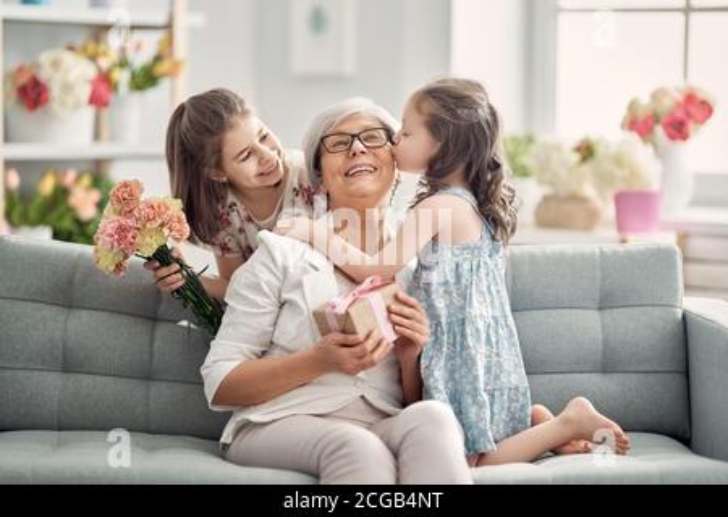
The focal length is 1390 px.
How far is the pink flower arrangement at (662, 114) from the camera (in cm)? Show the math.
Edge pixels: (623, 115), (713, 113)
Physical size ~ 26.6 cm
Size in the image = sqrt((713 - 623)**2 + (115 - 113)**2) = 90 px
Distance from the camera = focal length * physical size / size in the image = 1390 * 26.6 / 90 = 410.8 cm
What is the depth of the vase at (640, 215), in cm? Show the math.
Edge pixels: (615, 212), (659, 212)
Physical size ~ 12.9 cm
Size in the image = 659 - 615 = 44 px
Distance from the camera = focal length * physical size / size in the image = 1390 * 12.9 / 44 = 407.5 cm
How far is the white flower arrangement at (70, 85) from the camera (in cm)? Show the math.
Edge pixels: (61, 48), (61, 114)
Physical size ~ 20.3 cm
Size in the image = 114 - 48 = 66 px
Distance from the camera = focal length * physical size / size in the image = 1390 * 20.3 / 66 = 427.5 cm
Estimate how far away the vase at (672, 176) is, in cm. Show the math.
Edge pixels: (664, 137), (669, 215)
Physical size ~ 23.8 cm
Size in the image = sqrt((669 - 664)**2 + (215 - 137)**2) = 78 px
Distance from the camera = focal length * physical size / size in the image = 1390 * 23.8 / 78 = 424.1 cm
